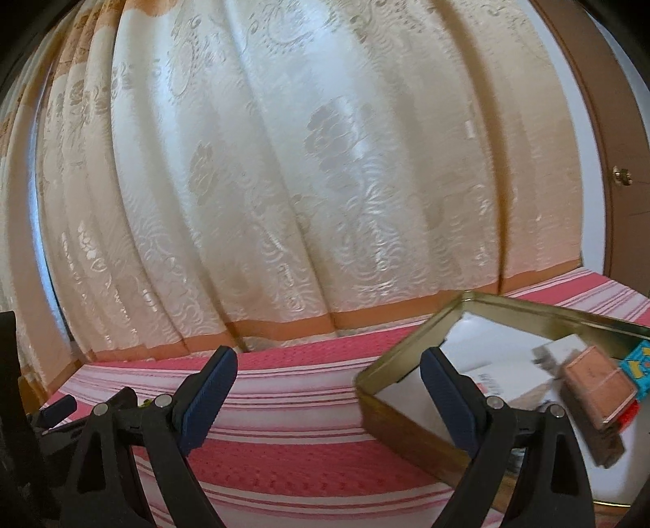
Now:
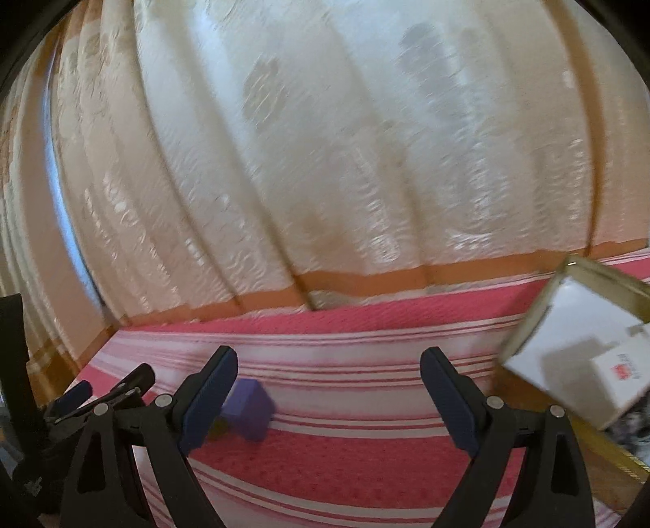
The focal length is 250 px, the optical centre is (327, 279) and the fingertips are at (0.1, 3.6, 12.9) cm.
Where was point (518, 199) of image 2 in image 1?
[410, 251]
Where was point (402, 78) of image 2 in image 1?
[306, 158]
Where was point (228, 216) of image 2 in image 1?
[174, 274]
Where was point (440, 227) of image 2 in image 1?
[341, 281]
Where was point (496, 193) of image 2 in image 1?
[387, 248]
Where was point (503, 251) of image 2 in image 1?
[403, 296]
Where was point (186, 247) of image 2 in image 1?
[143, 296]
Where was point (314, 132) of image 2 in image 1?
[237, 208]
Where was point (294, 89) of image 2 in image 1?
[224, 171]
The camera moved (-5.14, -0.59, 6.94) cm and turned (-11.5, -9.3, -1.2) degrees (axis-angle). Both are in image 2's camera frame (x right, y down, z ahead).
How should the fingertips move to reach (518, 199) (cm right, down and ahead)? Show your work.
In image 1: (410, 251)
Lens distortion: too large to triangulate
Estimated depth ≈ 20.2 cm
Right of the camera ≈ 20.7 cm
Down from the camera ≈ -8.7 cm
From the fingertips = (right, down, depth) − fingertips = (20.7, -8.7, 20.2) − (0.1, 3.6, 12.9) = (20.6, -12.3, 7.3) cm
Is that point where the fingertips would close? no
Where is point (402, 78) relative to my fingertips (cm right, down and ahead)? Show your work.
In image 1: (306, 158)
Lens distortion: too large to triangulate
Estimated depth ≈ 17.6 cm
Right of the camera ≈ 7.2 cm
Down from the camera ≈ -19.6 cm
From the fingertips = (right, down, depth) − fingertips = (7.2, -19.6, 17.6) − (0.1, 3.6, 12.9) = (7.1, -23.2, 4.7) cm
Is that point where the fingertips would close? no
